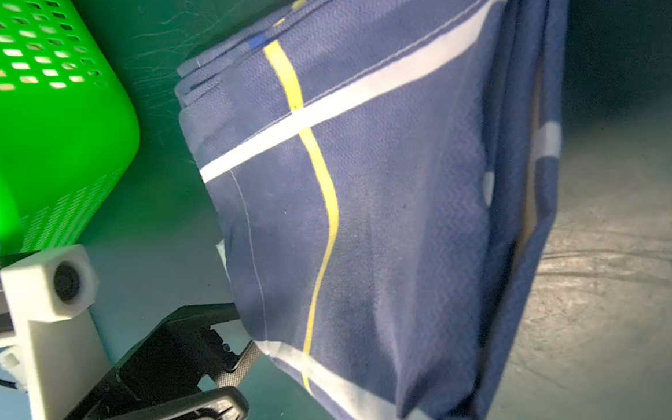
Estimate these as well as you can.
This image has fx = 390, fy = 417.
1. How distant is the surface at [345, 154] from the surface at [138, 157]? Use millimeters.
roughly 204 mm
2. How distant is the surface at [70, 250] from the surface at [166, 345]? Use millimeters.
roughly 74 mm
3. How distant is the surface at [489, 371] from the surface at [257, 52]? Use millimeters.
roughly 169 mm
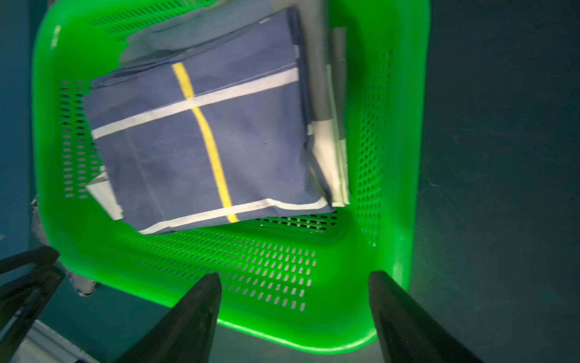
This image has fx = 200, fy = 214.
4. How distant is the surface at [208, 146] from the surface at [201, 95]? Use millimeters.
roughly 39 mm
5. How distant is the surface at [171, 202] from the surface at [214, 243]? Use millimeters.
roughly 66 mm
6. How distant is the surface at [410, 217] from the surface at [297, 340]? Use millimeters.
roughly 114 mm
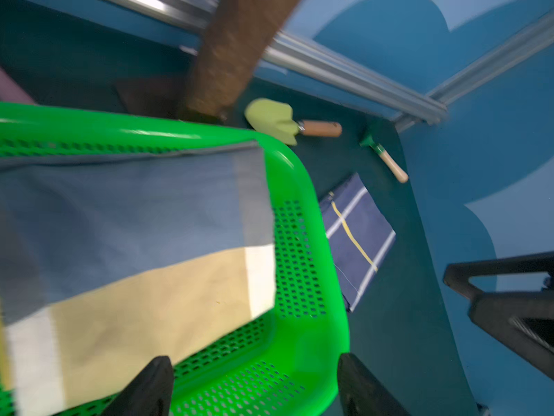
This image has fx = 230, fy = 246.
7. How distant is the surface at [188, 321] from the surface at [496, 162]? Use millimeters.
roughly 683 mm
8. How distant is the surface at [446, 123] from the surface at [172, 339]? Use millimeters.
roughly 715 mm
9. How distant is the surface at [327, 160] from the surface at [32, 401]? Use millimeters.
roughly 446 mm
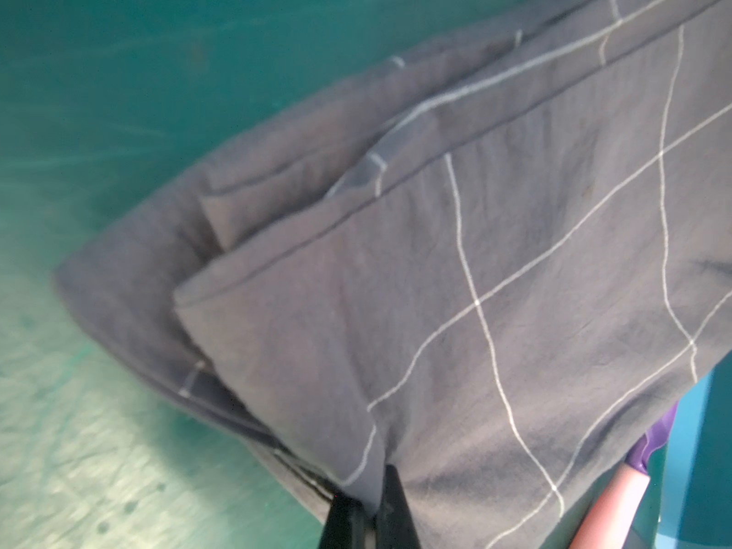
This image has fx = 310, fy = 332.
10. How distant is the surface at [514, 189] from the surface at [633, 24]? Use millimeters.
roughly 57 mm
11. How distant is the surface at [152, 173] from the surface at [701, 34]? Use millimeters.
roughly 163 mm
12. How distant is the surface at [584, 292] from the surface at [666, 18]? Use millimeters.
roughly 80 mm
